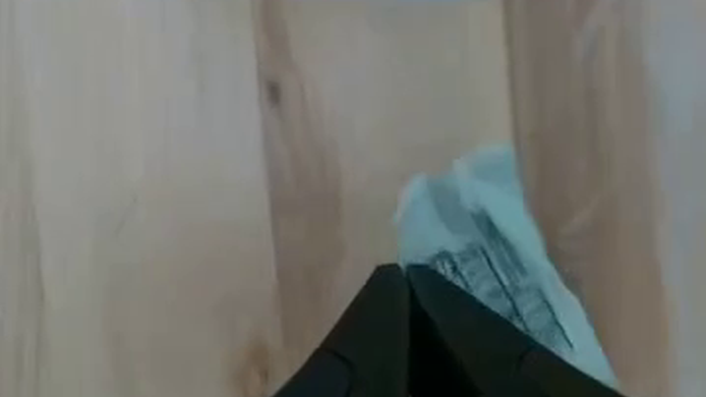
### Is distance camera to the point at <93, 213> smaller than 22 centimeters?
Yes.

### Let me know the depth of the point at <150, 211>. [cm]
Roughly 12.1 centimeters.

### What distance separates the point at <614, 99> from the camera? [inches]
Roughly 4.7 inches.

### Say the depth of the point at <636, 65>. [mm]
Roughly 118 millimeters.

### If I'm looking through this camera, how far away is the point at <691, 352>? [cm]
Roughly 12.2 centimeters.

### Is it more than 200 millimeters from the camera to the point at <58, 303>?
No.

